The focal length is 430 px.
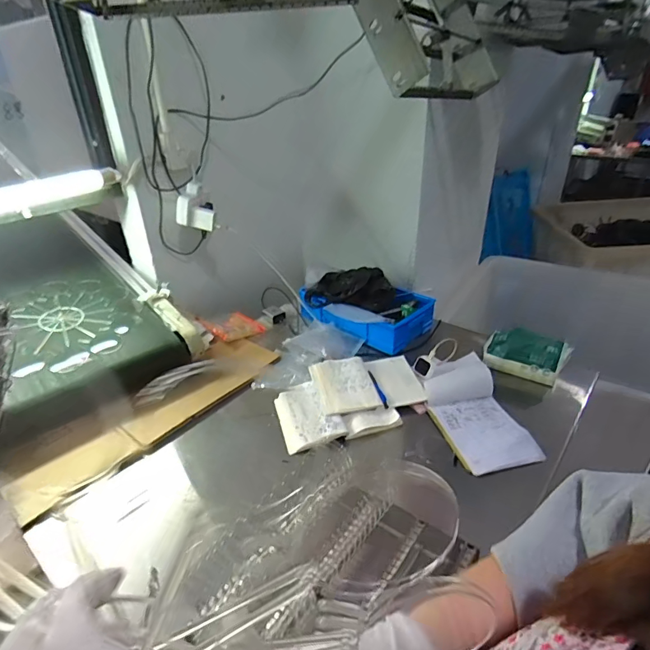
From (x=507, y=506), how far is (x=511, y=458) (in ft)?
0.307

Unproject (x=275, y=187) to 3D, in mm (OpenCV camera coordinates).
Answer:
(-157, -440, 1382)

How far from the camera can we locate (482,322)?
6.473 ft

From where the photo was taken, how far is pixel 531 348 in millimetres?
968

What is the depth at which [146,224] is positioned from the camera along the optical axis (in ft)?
3.747

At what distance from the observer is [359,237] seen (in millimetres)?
1570

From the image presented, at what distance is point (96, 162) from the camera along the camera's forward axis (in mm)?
1052

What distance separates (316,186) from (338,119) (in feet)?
0.857

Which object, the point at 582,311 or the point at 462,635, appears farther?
the point at 582,311

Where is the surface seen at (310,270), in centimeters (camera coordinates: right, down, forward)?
(-4.4, -16.5, 131.5)

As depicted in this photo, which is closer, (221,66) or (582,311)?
(221,66)

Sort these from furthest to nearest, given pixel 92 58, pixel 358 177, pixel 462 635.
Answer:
1. pixel 358 177
2. pixel 92 58
3. pixel 462 635

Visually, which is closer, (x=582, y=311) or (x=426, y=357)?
(x=426, y=357)

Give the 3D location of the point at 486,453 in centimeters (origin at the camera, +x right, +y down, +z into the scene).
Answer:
(29.5, 23.4, 78.6)

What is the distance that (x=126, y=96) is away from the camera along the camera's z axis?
3.221 feet

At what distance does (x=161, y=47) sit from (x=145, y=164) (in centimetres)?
25.9

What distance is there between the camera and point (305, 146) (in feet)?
4.075

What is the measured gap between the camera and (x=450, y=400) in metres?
0.910

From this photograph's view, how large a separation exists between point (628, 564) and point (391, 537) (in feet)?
1.886

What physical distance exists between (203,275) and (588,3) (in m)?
1.419

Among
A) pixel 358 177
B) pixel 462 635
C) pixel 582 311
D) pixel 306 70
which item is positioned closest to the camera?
pixel 462 635

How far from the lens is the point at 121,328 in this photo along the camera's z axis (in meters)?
1.002

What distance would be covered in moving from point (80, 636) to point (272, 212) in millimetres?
1375
